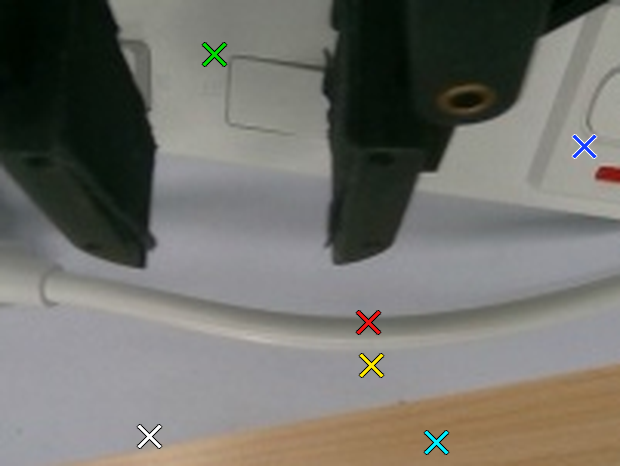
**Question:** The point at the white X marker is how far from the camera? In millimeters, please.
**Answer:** I'd say 229mm.

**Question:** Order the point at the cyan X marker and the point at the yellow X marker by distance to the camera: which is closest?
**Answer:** The point at the yellow X marker, I think.

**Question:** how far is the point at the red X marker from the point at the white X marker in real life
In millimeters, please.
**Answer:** My estimate is 123mm.

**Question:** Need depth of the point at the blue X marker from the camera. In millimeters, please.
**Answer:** Somewhere near 123mm.

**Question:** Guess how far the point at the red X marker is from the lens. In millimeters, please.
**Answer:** 139mm from the camera.

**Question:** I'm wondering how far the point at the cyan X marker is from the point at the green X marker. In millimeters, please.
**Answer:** Straight line: 187mm.

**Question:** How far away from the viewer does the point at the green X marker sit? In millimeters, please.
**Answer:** It's about 120mm away.

